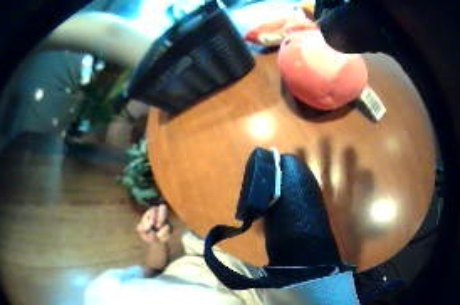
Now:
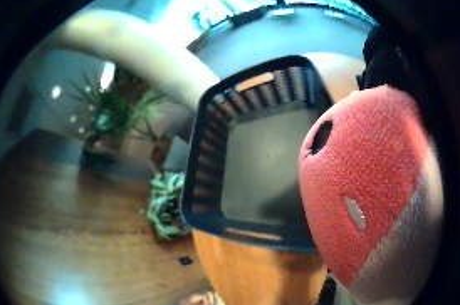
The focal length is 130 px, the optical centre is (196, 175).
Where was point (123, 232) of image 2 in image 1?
[101, 202]
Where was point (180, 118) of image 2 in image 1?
hidden
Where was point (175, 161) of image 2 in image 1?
hidden
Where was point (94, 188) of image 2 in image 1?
[77, 171]
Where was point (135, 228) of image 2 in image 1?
[113, 199]
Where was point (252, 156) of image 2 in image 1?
hidden
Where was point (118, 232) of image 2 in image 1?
[96, 203]
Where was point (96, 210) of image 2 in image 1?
[75, 186]
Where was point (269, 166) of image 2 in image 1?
hidden
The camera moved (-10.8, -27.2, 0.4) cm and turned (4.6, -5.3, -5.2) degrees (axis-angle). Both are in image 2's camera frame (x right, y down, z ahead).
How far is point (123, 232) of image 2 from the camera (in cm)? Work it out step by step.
Match in image 1: (101, 202)
Lens distortion: too large to triangulate
Depth by eye ≈ 104.9 cm
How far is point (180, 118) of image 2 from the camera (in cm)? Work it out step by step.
Match in image 1: hidden, so can't triangulate
Depth by eye ≈ 264.9 cm
